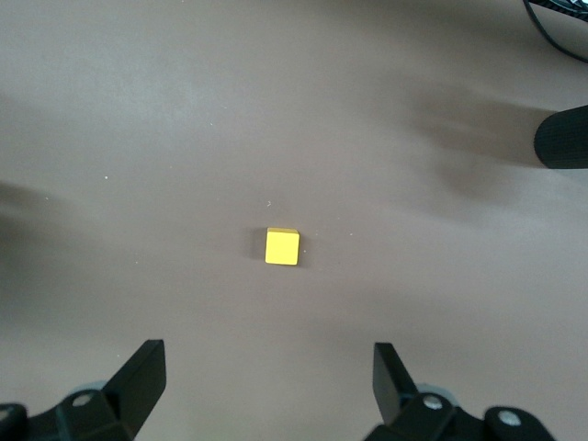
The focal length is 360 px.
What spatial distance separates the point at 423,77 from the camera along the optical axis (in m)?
0.57

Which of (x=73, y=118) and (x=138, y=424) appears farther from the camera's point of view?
(x=73, y=118)

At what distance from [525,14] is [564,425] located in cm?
74.0

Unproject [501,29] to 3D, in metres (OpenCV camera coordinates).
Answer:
(0.329, -0.309, 0.566)

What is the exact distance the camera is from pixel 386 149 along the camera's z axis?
0.58 meters

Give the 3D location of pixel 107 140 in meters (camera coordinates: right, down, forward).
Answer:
(-0.301, -0.130, 0.562)

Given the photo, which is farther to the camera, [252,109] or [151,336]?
[151,336]

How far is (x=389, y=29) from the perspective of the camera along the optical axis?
0.56 m

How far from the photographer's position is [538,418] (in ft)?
2.18

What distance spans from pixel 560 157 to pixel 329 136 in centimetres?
36.1

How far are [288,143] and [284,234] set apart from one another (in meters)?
0.15

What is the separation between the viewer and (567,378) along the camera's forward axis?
0.66m

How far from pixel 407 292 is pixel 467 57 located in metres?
0.40

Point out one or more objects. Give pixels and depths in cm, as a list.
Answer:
- block [281,247]: 55.0 cm

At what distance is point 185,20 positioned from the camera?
543 millimetres

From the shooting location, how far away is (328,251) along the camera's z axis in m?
0.60

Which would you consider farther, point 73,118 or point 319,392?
point 319,392

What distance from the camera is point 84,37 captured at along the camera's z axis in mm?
540
